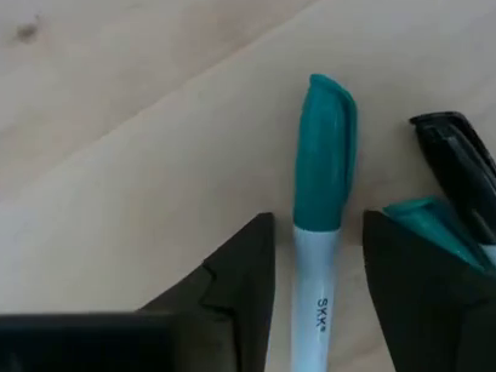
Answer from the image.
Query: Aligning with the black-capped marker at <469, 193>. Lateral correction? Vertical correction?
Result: Right: 1.5 inches; up: 0.6 inches.
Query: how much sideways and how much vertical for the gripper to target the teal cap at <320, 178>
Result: Right: 0.0 inches; up: 0.7 inches.
